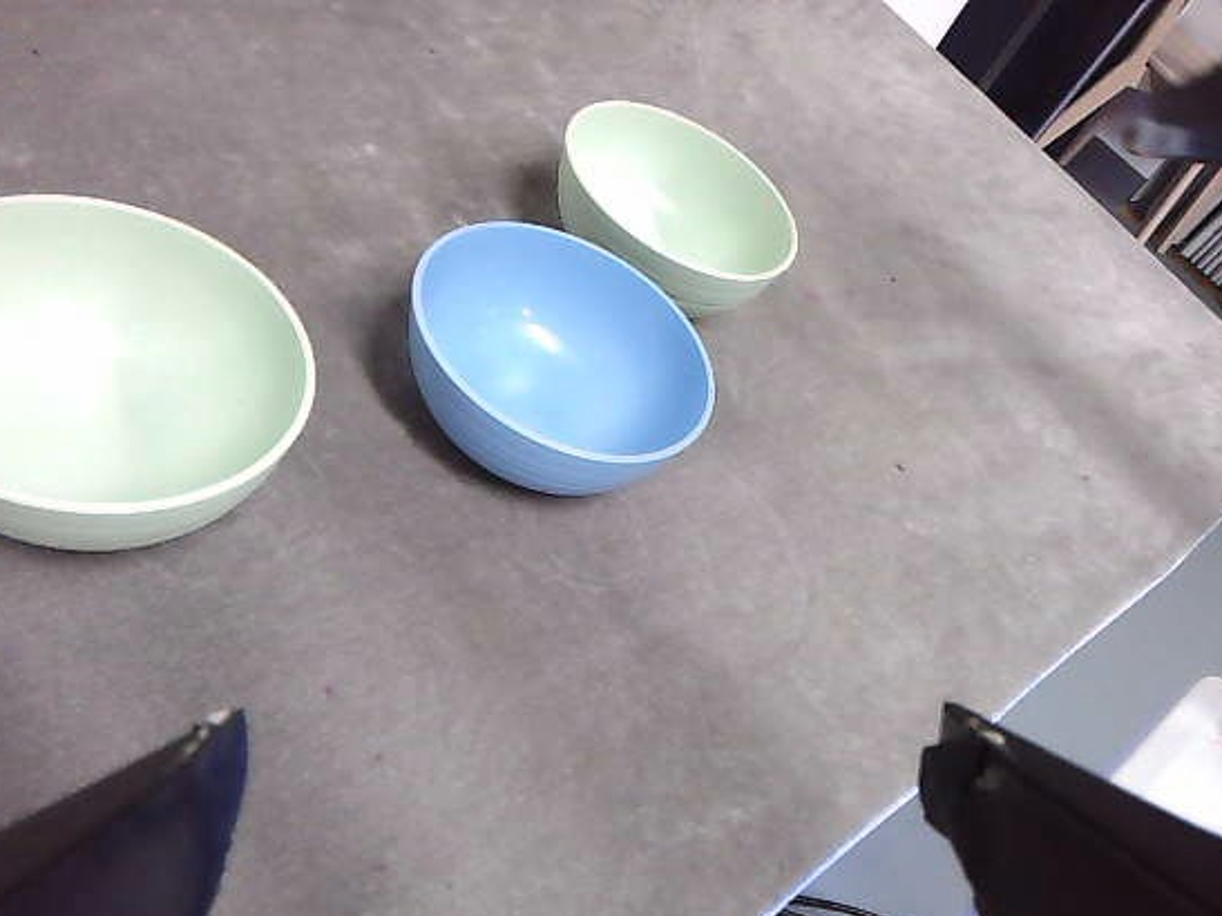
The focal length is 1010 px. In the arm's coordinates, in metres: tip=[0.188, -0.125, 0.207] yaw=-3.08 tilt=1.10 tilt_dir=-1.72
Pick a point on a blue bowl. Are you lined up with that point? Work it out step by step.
Blue bowl: pixel (568, 378)
Spot straight below the gripper: below the image
Error right in the image ≈ 0.065 m
Error up in the image ≈ 0.306 m
Image right, in the arm's axes = (cos(yaw), sin(yaw)) = (cos(-3.08), sin(-3.08)) = (-0.998, -0.062)
Image up, in the arm's axes = (-sin(yaw), cos(yaw)) = (0.062, -0.998)
Move = error right * image right + error up * image up = 0.065 * (-0.998, -0.062) + 0.306 * (0.062, -0.998) = (-0.046, -0.309) m
Target = tip + move = (0.188, -0.125) + (-0.046, -0.309) = (0.142, -0.434) m
Distance to move = sqrt((-0.046)^2 + (-0.309)^2) = 0.312 m
Lined up (within 0.02 m)? 0.312 >= 0.02, so no
